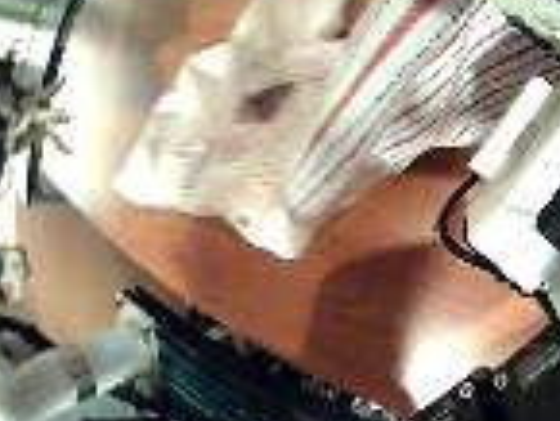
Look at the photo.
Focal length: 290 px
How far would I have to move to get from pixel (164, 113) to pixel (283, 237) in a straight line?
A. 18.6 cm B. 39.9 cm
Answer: A
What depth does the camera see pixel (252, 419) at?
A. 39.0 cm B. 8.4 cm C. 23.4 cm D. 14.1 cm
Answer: A
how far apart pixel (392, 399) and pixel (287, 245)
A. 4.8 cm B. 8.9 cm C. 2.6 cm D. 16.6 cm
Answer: D
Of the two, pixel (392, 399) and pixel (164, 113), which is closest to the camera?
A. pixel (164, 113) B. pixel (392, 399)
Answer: B
